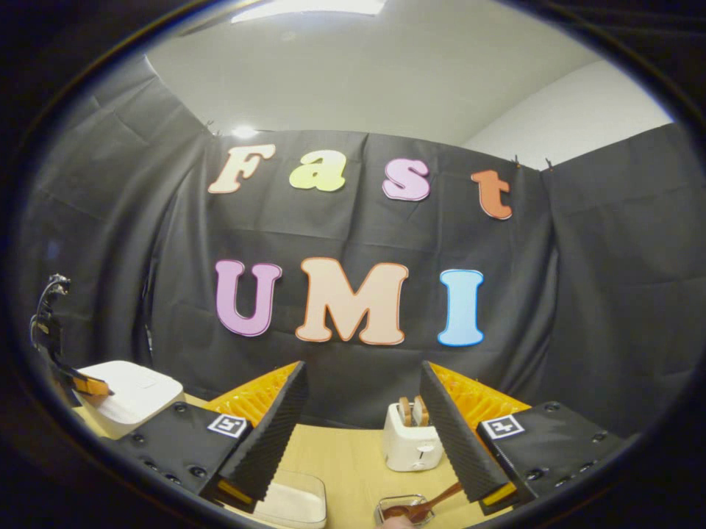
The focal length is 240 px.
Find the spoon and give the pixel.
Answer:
(434, 501)

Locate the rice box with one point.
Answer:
(294, 503)

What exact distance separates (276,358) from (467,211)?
102.9 cm

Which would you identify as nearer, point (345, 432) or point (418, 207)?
point (345, 432)

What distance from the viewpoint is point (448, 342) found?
0.77m

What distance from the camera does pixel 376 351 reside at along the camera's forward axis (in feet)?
2.52

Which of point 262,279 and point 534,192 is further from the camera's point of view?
point 534,192

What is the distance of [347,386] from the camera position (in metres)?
0.74

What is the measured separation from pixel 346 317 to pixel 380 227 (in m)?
0.40

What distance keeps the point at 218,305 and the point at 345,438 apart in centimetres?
68.3

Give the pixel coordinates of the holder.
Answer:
[401, 507]

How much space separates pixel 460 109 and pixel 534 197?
204.2cm

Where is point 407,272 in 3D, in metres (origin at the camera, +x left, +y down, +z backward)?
(-0.197, 0.032, -0.847)

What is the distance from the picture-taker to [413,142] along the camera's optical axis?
104.4 cm

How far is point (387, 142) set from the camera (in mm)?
1031

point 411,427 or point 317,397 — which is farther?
point 317,397

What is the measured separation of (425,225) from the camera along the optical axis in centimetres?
91.2

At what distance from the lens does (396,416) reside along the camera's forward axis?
0.46 m

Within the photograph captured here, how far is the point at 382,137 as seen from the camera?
104.6cm

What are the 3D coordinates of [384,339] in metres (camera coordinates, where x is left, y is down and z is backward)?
(-0.108, 0.296, -0.777)
